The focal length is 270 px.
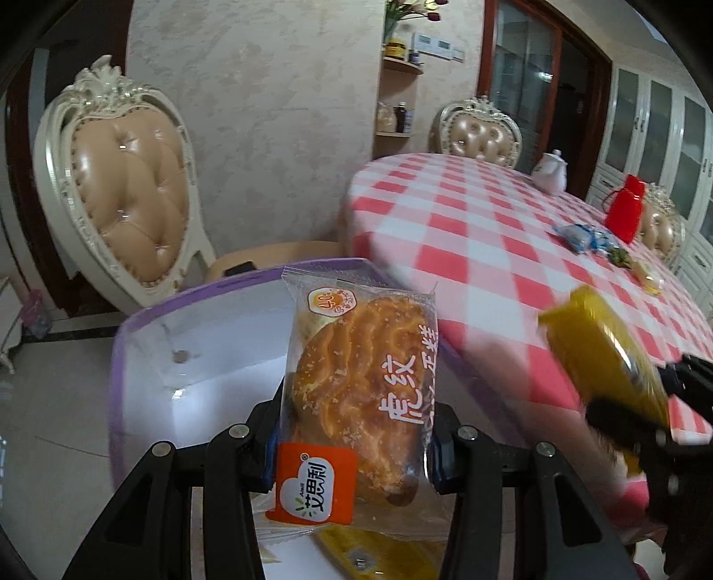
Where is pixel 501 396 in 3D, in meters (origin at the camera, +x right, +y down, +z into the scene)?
(0.105, 0.062, 0.163)

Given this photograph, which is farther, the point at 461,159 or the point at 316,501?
the point at 461,159

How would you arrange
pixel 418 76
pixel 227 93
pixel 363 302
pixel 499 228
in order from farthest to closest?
pixel 418 76, pixel 227 93, pixel 499 228, pixel 363 302

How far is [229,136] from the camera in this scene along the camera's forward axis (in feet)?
2.68

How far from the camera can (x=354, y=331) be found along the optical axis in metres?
0.10

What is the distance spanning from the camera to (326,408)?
8.3 cm

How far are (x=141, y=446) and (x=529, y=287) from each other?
385 millimetres

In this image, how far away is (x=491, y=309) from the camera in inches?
8.59

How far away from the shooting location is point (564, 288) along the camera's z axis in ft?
0.85

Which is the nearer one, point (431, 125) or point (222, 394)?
point (222, 394)

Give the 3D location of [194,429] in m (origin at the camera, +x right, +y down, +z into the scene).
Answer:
(-0.157, 0.122, 0.225)

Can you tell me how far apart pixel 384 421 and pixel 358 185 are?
43.7cm

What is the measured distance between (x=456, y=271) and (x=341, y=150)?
0.92 m

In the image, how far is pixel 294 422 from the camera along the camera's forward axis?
0.271 ft

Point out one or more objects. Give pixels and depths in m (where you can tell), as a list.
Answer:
- bread packet [361, 402]: 0.085 m
- open white box [201, 357]: 0.251 m
- table [490, 250]: 0.302 m
- yellow wrapper [379, 553]
- red jug [626, 208]
- white teapot [551, 172]: 0.630 m

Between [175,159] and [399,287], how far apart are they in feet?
1.90

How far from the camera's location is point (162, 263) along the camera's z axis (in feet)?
1.53

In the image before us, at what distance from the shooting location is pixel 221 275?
24.32 inches
